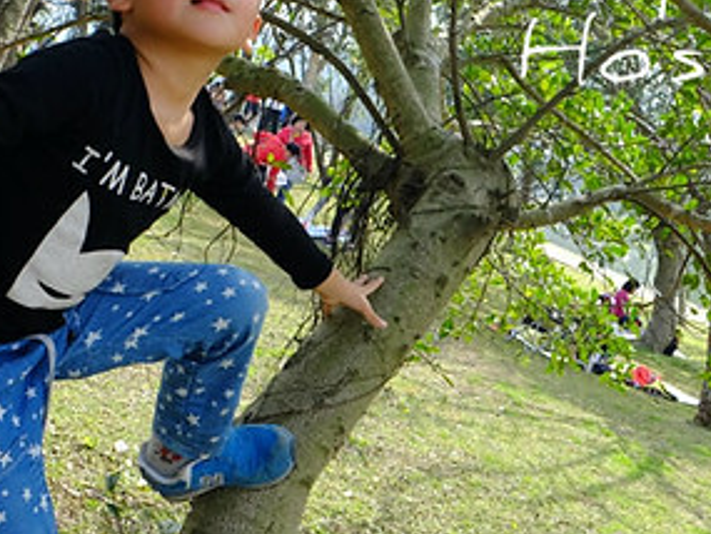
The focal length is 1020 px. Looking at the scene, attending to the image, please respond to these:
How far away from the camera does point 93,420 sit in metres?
5.95

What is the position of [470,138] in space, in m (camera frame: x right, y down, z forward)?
(0.31, -0.35, 2.73)

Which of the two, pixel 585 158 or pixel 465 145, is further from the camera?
pixel 585 158

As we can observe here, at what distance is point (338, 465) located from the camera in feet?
21.7

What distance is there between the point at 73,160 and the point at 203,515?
2.68ft

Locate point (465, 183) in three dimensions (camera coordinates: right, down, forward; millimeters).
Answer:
(289, -219, 2636)

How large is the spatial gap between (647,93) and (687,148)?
17.3ft

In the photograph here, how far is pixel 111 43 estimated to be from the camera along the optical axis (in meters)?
1.90

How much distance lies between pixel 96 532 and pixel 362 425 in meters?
3.50

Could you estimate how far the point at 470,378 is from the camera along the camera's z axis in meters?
11.2

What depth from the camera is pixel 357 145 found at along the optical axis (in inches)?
120

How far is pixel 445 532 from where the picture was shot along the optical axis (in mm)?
5970

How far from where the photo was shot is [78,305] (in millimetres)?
2086

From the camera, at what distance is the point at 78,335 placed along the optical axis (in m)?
2.10

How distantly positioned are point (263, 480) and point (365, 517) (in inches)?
148

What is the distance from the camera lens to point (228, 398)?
2.08 metres

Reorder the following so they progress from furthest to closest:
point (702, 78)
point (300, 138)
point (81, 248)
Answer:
point (300, 138) > point (702, 78) > point (81, 248)

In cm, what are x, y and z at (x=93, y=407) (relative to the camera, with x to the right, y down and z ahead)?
(-152, 82, 621)

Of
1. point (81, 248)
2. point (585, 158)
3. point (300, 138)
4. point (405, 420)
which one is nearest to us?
point (81, 248)

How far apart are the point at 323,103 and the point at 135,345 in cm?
129

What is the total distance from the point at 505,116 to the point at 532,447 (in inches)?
174

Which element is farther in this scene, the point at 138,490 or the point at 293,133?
the point at 293,133

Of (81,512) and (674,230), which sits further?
(81,512)
